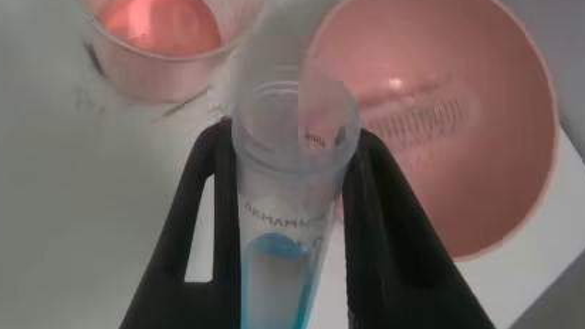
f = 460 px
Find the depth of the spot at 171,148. Roughly 265 millimetres from the viewpoint.
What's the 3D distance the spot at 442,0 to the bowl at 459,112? Best guess: 72 millimetres.
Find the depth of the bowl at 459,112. 297 millimetres from the camera.
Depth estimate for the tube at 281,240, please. 124 millimetres from the camera.
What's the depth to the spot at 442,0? 259 millimetres.
